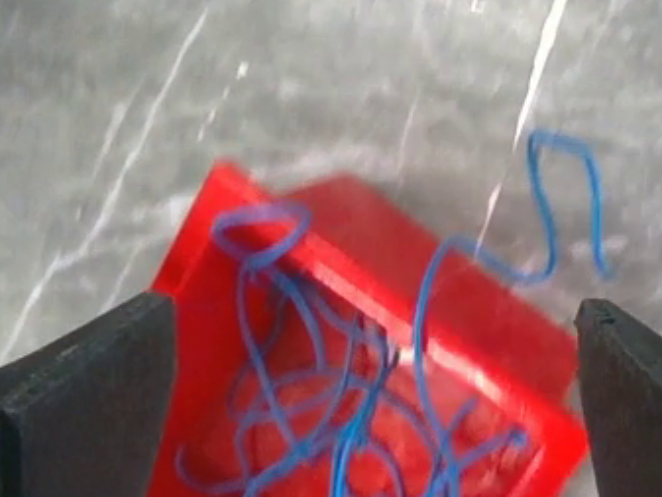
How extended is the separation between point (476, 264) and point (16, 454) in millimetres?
209

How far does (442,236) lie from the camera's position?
0.944 ft

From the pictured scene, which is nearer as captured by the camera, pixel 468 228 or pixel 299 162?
pixel 468 228

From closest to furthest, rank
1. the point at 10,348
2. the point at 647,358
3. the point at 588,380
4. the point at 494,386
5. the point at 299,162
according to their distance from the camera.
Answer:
the point at 647,358
the point at 588,380
the point at 494,386
the point at 299,162
the point at 10,348

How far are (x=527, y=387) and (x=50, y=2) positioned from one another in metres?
0.239

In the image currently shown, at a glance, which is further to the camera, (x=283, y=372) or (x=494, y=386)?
(x=283, y=372)

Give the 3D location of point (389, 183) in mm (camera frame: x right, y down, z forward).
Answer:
(21, -22, 292)

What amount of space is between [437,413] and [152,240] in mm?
128

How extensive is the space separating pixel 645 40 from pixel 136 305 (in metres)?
0.182

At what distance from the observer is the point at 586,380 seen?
13.9 cm

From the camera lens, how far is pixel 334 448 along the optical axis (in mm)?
318

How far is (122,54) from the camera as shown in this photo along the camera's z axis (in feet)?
1.066

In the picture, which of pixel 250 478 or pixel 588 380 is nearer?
pixel 588 380

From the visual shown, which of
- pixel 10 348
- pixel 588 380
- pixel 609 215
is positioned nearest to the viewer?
pixel 588 380

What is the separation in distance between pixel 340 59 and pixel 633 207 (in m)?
0.109

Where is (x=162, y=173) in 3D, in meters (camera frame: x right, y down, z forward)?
(-0.063, -0.029, 0.329)

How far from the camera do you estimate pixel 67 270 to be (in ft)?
1.175

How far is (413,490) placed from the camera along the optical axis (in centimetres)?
31.0

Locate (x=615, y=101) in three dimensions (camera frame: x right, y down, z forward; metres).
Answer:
(0.088, -0.045, 0.255)

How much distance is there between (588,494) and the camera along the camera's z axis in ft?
0.940

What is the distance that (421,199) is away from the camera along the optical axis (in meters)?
0.288

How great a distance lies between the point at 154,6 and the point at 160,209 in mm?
76

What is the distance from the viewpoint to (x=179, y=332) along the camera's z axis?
0.848ft
